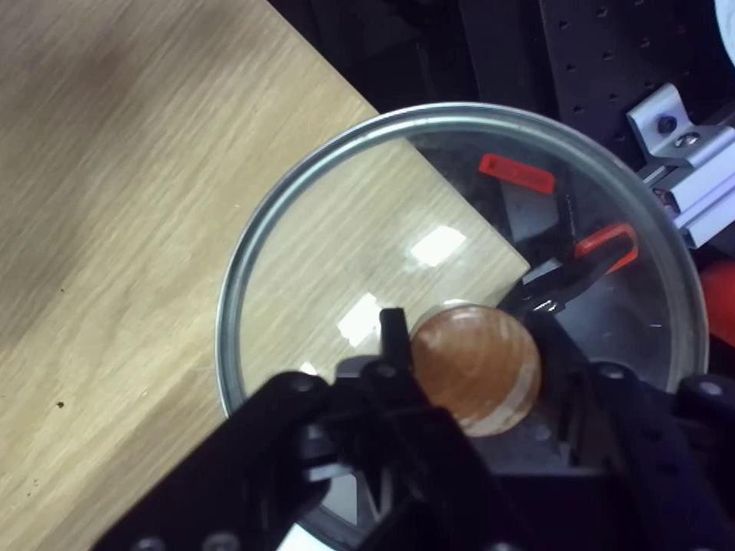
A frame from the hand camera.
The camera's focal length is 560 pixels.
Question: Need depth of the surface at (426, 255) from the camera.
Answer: 33.0 cm

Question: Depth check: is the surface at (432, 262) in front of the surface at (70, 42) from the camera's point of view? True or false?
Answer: false

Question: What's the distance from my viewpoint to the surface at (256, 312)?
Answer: 31.5 cm

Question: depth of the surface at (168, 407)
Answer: 31.8 cm

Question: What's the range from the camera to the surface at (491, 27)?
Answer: 32.6 cm

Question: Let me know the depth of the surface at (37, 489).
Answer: 31.5 cm

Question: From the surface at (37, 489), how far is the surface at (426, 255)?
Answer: 25.7 cm

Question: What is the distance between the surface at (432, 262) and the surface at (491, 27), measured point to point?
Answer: 14.0 cm

